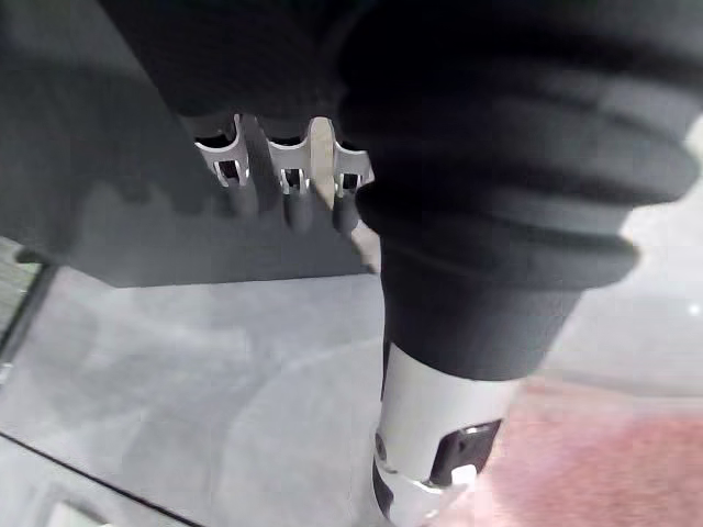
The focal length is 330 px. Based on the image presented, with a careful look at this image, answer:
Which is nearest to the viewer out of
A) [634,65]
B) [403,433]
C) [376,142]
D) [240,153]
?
[634,65]

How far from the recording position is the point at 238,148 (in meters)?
0.136

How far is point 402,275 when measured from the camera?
6.8 centimetres

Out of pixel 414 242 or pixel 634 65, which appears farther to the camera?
pixel 414 242

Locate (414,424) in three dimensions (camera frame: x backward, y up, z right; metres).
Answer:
(-0.080, -0.036, 0.013)

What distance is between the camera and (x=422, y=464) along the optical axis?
3.39 inches

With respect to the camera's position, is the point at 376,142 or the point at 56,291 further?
the point at 56,291

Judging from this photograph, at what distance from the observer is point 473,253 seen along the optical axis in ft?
0.182

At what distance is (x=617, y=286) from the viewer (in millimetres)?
195

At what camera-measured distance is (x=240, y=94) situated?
0.249 ft

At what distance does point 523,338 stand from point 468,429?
0.028m

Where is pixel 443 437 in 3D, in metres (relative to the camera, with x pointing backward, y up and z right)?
(-0.079, -0.038, 0.020)

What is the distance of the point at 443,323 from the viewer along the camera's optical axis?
0.211 ft

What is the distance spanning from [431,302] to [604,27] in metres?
0.045

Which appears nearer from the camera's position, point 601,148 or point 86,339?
point 601,148

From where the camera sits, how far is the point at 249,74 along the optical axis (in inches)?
2.72

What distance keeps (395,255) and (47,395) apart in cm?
64.0

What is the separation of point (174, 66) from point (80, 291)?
665mm

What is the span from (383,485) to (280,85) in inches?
4.35

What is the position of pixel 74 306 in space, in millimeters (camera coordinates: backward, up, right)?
(-558, -53, -475)

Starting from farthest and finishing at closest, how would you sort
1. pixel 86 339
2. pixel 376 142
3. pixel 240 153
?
pixel 86 339 → pixel 240 153 → pixel 376 142

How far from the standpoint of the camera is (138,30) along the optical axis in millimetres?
65
